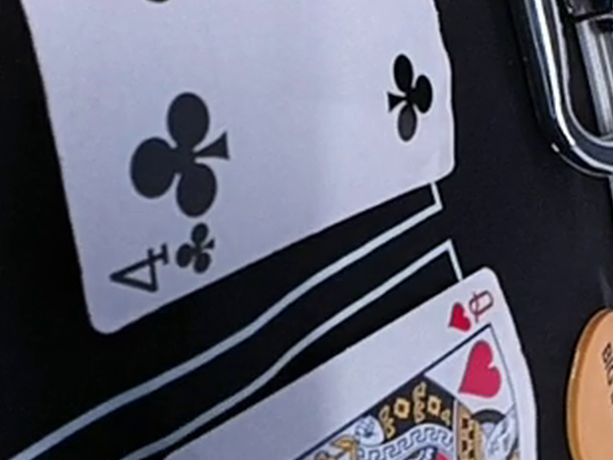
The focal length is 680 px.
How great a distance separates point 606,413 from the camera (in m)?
0.169

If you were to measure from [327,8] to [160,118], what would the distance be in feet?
0.125

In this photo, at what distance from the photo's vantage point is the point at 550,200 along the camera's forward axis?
0.517ft

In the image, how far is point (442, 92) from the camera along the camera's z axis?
0.128 meters

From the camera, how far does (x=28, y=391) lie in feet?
0.238

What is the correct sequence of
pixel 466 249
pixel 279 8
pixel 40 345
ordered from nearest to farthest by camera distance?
pixel 40 345 → pixel 279 8 → pixel 466 249

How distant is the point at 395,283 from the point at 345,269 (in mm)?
12

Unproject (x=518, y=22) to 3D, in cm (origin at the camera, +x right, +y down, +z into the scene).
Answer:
(5.0, -5.0, 15.3)

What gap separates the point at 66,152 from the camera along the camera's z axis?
2.89 inches

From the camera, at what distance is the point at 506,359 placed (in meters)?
0.135

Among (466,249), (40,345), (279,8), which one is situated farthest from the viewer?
(466,249)

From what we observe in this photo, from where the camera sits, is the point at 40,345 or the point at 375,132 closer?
the point at 40,345

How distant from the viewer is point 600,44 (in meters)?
0.174

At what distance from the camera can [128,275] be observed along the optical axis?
0.079 metres

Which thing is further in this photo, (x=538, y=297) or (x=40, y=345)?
(x=538, y=297)

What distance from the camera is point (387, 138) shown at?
11.5cm

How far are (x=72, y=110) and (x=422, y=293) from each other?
0.072 meters

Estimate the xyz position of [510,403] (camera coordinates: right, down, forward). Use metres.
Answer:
(0.042, 0.035, 0.133)

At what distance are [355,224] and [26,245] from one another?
0.179ft

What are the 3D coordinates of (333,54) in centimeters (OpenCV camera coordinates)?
(0.4, -2.8, 10.6)

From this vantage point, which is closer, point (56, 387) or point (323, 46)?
point (56, 387)

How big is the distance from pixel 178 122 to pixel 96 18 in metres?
0.017

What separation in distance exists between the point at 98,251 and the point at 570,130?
0.390 ft
